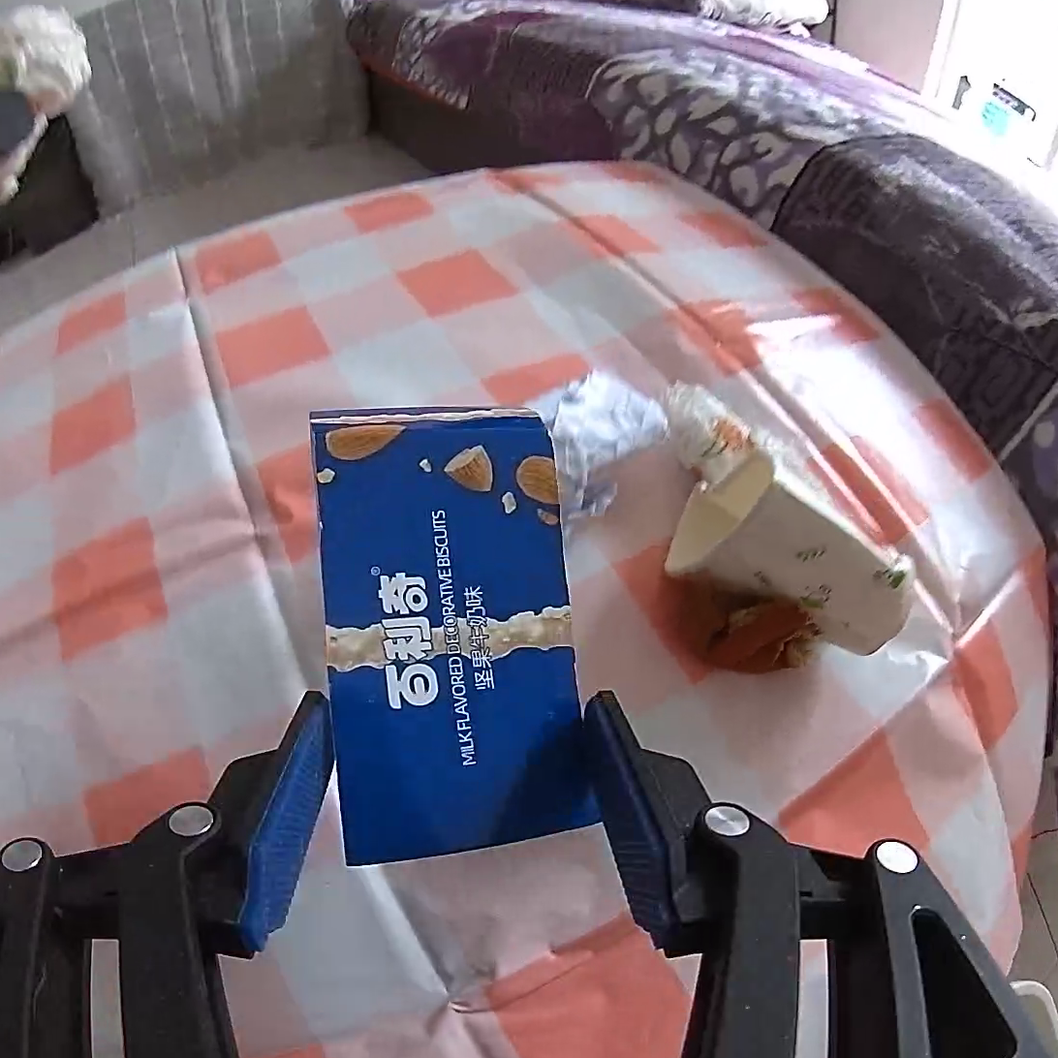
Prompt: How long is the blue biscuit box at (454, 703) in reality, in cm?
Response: 9.0 cm

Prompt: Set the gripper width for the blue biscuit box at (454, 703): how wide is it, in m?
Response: 0.049 m

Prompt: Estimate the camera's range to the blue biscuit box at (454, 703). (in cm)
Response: 11.1 cm

